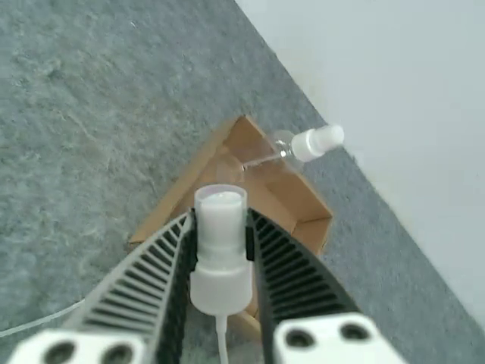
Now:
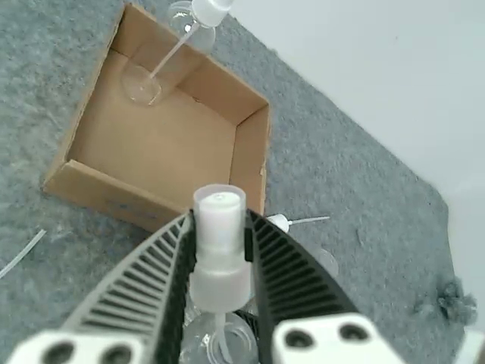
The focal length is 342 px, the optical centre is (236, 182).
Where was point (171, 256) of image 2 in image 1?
on the gripper
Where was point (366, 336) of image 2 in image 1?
on the gripper
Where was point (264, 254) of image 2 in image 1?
on the gripper
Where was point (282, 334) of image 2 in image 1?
on the gripper
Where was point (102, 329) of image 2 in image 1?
on the gripper
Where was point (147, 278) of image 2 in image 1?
on the gripper
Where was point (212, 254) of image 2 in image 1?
moved
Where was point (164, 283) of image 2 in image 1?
on the gripper
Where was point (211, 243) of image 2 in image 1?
moved
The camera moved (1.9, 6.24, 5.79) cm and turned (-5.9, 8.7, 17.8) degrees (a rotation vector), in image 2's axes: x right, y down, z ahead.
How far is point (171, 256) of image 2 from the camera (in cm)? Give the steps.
In image 1: it moves with the camera, so can't triangulate
Estimated depth ≈ 10.7 cm
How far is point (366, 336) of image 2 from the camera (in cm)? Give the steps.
In image 1: it moves with the camera, so can't triangulate
Estimated depth ≈ 7.5 cm
